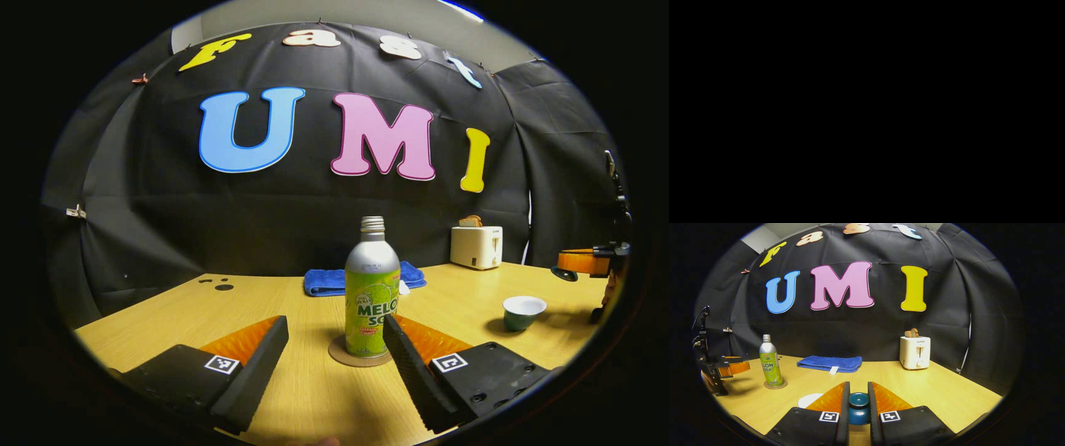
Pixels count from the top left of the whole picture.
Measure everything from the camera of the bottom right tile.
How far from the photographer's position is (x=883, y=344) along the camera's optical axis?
653 millimetres

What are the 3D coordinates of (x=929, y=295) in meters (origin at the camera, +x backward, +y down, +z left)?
(-0.551, -0.254, -0.374)

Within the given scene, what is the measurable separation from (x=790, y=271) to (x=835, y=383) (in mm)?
833

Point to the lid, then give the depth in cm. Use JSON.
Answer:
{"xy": [858, 407], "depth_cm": 9.1}

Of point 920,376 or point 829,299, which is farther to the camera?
point 829,299

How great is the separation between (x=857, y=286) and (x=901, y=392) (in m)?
0.60

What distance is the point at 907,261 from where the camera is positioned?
50.2cm

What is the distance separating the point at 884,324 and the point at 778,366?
0.56m

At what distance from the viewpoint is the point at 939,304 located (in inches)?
21.59

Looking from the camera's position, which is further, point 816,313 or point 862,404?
point 816,313

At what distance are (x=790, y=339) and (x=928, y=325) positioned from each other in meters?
0.91

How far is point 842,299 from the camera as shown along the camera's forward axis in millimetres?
593

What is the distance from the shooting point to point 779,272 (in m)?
0.52

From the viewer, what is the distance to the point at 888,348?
65.7 cm

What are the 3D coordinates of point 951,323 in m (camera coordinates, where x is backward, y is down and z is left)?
(-0.524, -0.072, -0.496)

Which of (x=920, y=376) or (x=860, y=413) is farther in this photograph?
(x=920, y=376)

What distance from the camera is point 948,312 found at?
525 mm

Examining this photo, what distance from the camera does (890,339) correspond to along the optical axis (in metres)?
0.65
